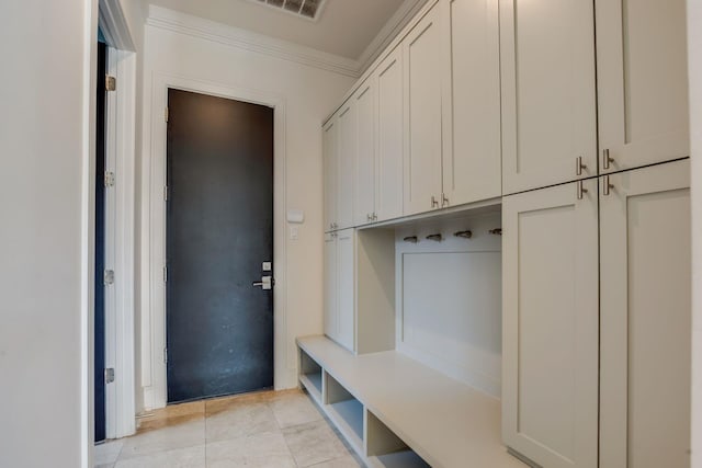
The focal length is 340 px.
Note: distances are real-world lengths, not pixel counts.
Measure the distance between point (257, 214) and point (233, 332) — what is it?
3.19 ft

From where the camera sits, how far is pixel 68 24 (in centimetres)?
124

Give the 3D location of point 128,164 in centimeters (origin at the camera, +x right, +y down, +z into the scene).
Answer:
(-142, -44, 218)

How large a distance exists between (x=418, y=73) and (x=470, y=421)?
169 centimetres

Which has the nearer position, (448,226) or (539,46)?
(539,46)

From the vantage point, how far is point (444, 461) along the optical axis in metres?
1.21

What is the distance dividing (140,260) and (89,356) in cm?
122

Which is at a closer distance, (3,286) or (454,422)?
(3,286)

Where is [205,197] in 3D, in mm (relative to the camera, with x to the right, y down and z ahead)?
(-1141, -284, 2682)

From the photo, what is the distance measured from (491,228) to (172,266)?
88.4 inches

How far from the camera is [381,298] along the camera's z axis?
2.56 meters

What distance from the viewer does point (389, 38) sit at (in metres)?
2.79

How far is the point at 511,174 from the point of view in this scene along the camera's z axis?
123cm

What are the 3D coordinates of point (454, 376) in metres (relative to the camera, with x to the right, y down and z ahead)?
(0.62, 0.85, 2.03)

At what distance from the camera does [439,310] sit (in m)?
2.20

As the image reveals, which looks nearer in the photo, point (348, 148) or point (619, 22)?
point (619, 22)

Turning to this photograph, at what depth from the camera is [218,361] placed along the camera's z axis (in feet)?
8.79

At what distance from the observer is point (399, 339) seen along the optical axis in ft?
8.41

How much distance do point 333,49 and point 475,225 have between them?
219cm

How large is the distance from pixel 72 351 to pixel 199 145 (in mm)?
1836

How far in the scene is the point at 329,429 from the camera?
2.24 metres

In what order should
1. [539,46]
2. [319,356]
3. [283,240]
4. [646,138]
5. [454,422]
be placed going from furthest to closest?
[283,240], [319,356], [454,422], [539,46], [646,138]

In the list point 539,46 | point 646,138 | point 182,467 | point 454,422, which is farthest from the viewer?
point 182,467
